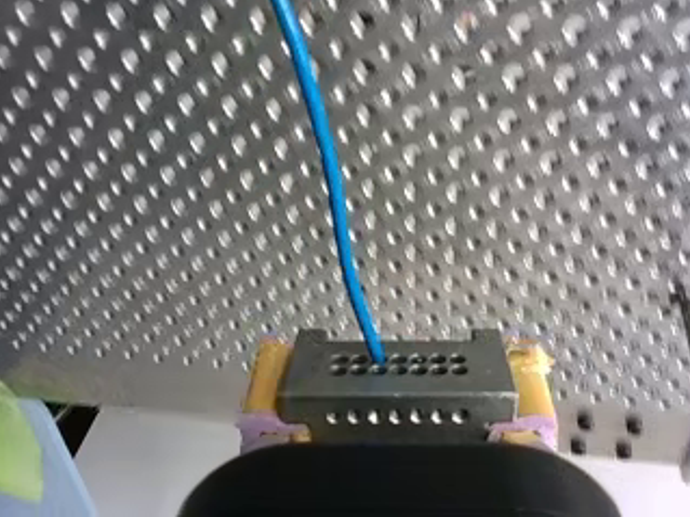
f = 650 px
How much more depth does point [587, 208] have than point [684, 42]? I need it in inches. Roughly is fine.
2 inches
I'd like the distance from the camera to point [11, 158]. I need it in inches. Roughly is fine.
13 inches
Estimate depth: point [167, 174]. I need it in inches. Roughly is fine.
13 inches
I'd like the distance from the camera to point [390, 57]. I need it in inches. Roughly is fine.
10 inches
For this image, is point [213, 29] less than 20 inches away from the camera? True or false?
true
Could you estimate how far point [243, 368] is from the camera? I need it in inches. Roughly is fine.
17 inches
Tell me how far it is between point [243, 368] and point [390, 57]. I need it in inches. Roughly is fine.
9 inches
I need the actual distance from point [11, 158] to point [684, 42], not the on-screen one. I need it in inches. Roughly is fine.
12 inches
